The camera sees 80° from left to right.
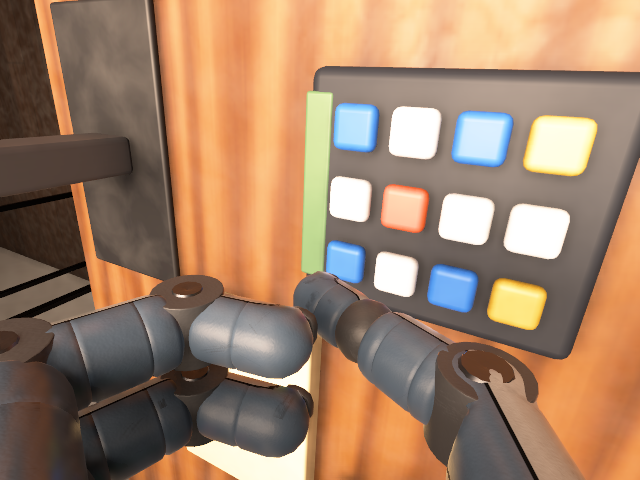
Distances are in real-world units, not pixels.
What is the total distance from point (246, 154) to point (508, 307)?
0.220m

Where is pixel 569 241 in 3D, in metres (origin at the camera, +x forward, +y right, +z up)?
(0.202, 0.133, -0.001)

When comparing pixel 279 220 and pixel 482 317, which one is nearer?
pixel 482 317

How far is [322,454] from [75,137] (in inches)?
14.81

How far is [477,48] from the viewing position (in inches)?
8.46

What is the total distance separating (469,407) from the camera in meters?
0.072

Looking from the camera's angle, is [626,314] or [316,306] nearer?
[316,306]

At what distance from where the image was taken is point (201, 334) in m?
0.079

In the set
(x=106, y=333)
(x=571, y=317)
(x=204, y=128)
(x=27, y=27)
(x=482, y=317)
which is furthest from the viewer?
(x=27, y=27)

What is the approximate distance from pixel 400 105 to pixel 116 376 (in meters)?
0.201

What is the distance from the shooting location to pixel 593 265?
7.93 inches

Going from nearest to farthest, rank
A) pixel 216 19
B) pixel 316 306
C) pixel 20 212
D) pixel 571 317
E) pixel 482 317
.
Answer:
pixel 316 306 → pixel 571 317 → pixel 482 317 → pixel 216 19 → pixel 20 212

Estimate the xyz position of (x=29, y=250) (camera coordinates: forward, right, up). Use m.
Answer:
(2.101, -1.609, -0.058)

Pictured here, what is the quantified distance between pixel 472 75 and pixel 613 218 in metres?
0.102

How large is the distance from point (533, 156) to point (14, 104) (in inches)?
88.16

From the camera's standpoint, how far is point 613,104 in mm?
177

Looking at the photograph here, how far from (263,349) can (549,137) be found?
0.586 ft

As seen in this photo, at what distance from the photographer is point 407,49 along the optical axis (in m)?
0.231

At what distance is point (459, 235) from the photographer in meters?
0.218

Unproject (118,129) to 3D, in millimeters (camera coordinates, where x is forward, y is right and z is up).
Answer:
(358, -190, 104)

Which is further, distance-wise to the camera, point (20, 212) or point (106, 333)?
point (20, 212)

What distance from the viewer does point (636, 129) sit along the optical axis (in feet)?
0.578

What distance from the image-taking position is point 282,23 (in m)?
0.262
